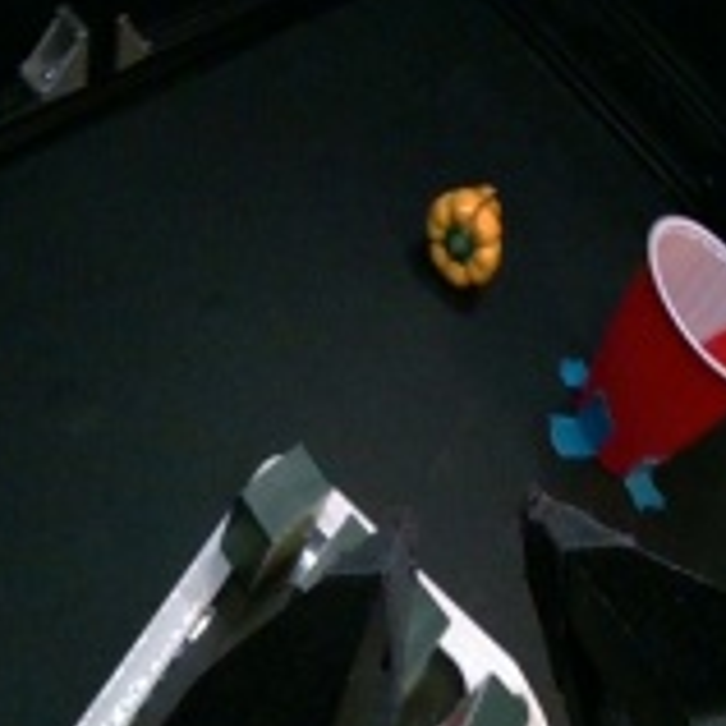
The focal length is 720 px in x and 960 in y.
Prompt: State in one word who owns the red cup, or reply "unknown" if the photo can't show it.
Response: Unknown

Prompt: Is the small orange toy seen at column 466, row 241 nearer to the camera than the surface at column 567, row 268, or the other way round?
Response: The closer one is the small orange toy seen at column 466, row 241.

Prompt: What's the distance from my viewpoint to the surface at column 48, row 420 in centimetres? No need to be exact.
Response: Roughly 37 cm.

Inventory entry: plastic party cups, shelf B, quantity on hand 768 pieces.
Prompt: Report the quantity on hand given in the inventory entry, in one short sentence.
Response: The quantity on hand is 768 pieces.

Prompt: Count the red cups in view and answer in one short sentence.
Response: There is one red cup in view.

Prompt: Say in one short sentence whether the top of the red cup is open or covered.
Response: The top of the red cup is open.

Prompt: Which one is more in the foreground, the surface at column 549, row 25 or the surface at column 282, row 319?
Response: The surface at column 282, row 319 is closer to the camera.

